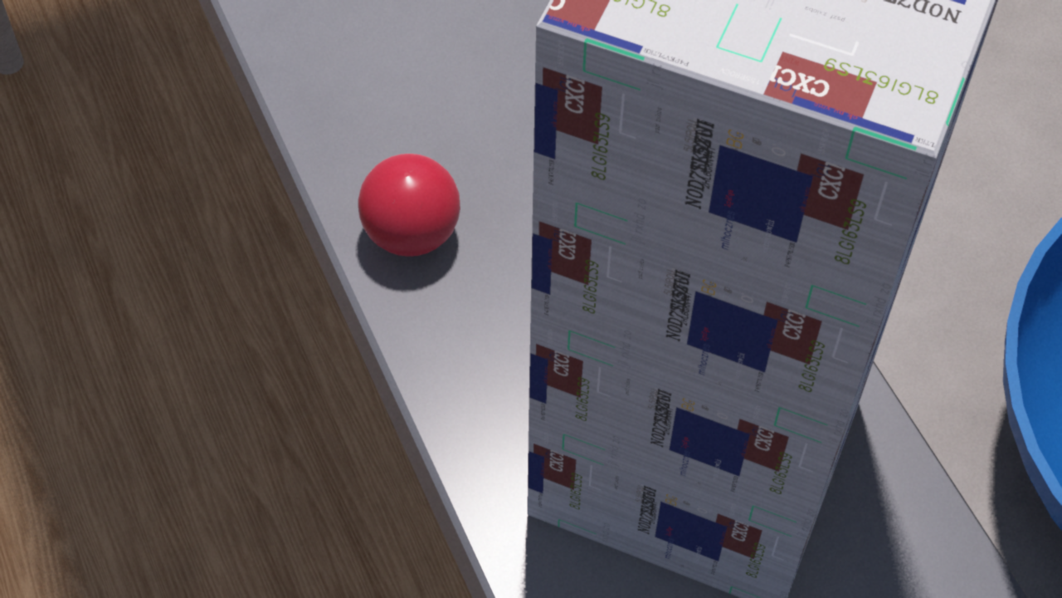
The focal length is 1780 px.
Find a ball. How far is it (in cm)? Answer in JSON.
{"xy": [409, 204], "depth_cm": 52.5}
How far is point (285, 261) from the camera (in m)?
1.593
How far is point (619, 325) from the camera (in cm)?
39.9
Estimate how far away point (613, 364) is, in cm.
41.4
